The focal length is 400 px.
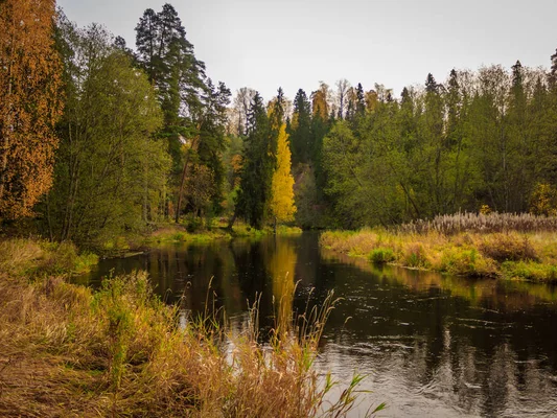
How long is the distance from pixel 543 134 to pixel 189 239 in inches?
1155

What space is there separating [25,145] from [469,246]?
19.5 m

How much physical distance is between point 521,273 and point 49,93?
20984mm

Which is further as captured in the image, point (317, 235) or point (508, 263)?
point (317, 235)

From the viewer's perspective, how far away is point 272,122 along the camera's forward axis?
48.5m

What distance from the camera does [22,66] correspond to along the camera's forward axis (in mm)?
16656

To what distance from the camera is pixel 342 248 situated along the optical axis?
2891cm

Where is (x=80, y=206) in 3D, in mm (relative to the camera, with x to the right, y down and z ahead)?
(-9656, -129, 19936)

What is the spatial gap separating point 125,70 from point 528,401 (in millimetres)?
22072

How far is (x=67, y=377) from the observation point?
4414 millimetres

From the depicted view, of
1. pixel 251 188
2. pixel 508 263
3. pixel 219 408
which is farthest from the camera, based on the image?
pixel 251 188

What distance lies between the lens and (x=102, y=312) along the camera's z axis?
263 inches

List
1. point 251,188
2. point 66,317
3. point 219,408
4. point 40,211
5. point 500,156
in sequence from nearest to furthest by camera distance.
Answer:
1. point 219,408
2. point 66,317
3. point 40,211
4. point 500,156
5. point 251,188

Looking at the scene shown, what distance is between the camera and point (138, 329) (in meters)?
5.75

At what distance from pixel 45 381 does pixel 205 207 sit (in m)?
41.9

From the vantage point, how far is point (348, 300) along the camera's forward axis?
40.8ft

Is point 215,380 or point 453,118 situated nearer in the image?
point 215,380

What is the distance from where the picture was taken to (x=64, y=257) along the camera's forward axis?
52.7ft

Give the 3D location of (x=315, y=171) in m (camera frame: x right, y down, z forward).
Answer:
(6.27, -6.34, 68.55)

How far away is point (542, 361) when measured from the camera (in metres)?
7.04

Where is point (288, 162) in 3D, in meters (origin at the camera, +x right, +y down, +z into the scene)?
(1.33, -5.83, 50.42)

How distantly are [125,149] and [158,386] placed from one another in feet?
62.3
